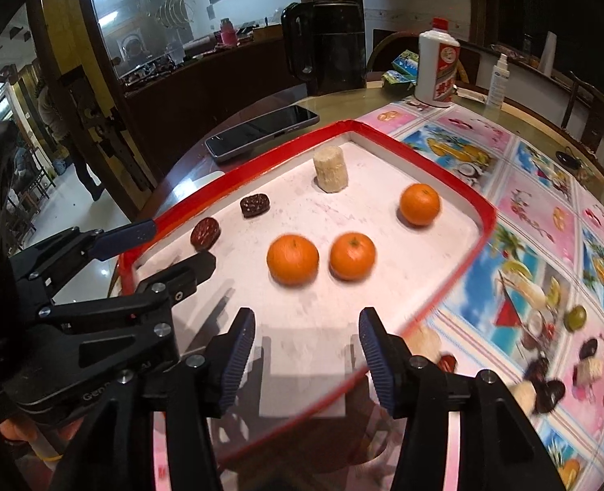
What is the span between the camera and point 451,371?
0.120 meters

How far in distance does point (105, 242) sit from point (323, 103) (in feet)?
1.316

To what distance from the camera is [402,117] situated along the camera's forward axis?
0.338 metres

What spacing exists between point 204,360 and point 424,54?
0.512 m

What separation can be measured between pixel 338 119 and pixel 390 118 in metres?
0.081

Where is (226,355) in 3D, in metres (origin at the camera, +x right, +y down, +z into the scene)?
(-0.028, 0.040, 0.081)

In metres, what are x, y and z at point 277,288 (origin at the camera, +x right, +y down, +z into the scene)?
(-0.019, 0.032, 0.184)

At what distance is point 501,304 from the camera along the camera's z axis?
0.500 feet

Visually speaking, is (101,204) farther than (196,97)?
Yes

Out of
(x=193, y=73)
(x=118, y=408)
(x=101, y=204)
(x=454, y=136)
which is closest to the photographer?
(x=118, y=408)

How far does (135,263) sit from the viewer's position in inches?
8.08

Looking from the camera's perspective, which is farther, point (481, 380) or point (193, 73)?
point (193, 73)

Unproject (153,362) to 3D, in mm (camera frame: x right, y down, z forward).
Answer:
(-57, 44, 76)

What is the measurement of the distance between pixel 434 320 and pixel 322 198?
0.147 meters

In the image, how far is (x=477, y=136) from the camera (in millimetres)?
305

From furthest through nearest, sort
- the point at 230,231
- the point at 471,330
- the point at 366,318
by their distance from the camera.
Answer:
the point at 230,231 > the point at 471,330 > the point at 366,318

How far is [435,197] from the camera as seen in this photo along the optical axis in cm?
18.2

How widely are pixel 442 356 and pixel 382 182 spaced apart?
0.175 meters

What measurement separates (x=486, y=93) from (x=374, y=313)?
82.5 cm

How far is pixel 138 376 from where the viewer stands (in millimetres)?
64

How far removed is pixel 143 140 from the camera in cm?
92.5

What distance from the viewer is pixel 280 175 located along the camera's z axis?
10.36 inches

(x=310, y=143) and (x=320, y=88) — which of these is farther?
(x=320, y=88)
